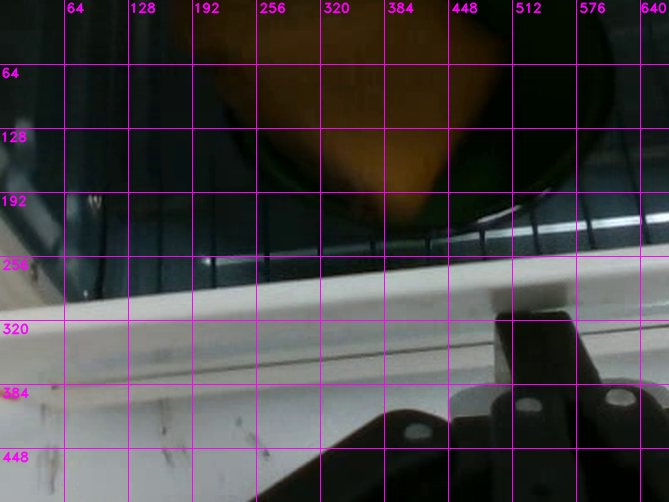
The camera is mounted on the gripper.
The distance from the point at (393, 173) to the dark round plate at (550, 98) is 68 millimeters.
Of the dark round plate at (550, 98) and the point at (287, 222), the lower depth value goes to the dark round plate at (550, 98).
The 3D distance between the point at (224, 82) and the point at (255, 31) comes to 22 millimeters.
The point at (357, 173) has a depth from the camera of 384 millimeters.
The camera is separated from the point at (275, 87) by 379 millimeters.
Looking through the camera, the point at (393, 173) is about 388 millimeters away.
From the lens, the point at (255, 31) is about 375 millimeters away.
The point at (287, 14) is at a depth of 378 millimeters.
